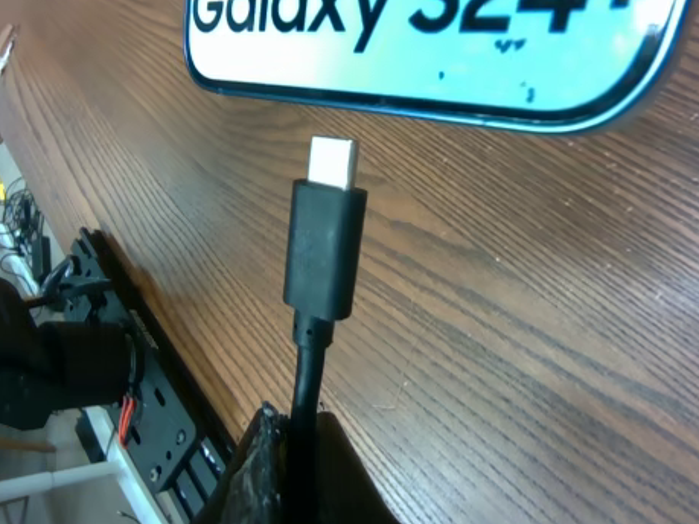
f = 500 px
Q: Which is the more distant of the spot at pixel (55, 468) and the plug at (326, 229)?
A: The spot at pixel (55, 468), by depth.
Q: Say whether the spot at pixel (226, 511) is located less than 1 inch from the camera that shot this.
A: No.
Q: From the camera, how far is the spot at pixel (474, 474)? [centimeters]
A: Maybe 25.1 centimeters.
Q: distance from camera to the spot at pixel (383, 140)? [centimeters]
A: Maybe 30.2 centimeters.
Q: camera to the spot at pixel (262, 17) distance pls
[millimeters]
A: It's about 77 millimeters away.
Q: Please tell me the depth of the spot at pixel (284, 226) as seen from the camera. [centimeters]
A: Maybe 33.7 centimeters.
